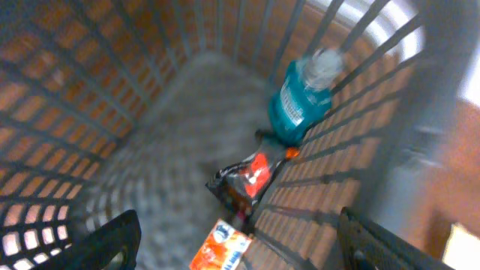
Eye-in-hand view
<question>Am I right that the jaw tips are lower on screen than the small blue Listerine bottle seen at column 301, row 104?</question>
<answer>yes</answer>
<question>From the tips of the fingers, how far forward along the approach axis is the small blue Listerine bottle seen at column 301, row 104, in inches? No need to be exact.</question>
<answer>8</answer>
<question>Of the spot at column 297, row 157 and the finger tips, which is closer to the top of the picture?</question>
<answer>the spot at column 297, row 157</answer>
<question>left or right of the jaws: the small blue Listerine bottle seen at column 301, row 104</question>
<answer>right</answer>
